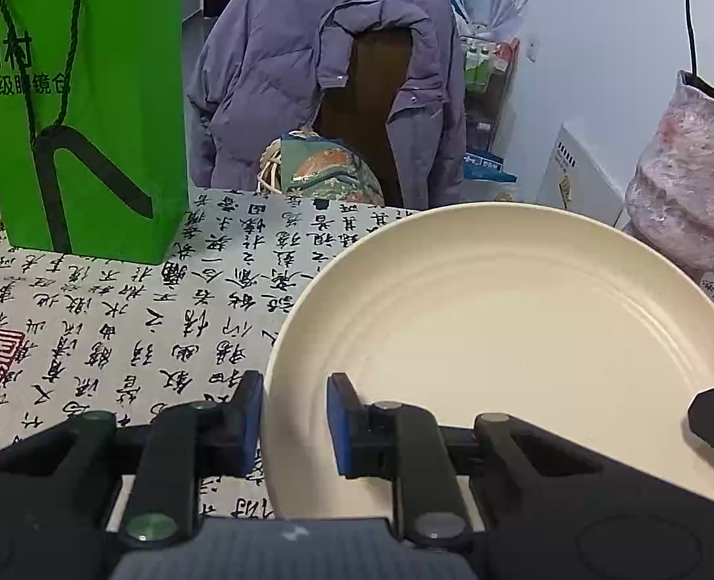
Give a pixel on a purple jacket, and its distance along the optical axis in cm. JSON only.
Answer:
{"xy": [300, 75], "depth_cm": 95.4}

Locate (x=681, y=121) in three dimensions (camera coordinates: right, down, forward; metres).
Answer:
(0.295, -0.142, 0.350)

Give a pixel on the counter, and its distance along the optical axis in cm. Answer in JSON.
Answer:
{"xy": [50, 325], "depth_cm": 35.0}

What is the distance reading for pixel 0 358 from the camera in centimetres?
31.7

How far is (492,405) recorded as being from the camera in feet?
0.625

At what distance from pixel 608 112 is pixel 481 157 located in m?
0.712

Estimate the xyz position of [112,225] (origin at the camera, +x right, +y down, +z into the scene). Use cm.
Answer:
(-21.6, -5.6, 39.7)

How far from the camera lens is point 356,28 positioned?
0.916m

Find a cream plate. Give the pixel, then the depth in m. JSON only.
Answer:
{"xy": [518, 351], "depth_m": 0.203}

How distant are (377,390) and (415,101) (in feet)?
2.961

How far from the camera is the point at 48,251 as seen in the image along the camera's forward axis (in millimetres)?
414

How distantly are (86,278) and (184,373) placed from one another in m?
0.146

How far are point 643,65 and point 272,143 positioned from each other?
35.74 inches

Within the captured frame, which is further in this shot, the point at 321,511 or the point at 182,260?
the point at 182,260

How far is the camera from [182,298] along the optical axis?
39.8 cm

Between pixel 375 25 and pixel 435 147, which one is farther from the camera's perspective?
pixel 435 147

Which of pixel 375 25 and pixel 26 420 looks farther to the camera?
pixel 375 25

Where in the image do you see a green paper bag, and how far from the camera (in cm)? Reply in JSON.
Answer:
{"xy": [83, 101], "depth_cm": 32.0}

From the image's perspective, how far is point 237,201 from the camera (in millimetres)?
520

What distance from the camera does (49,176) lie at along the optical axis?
1.187ft

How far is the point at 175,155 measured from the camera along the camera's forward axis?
1.399 feet
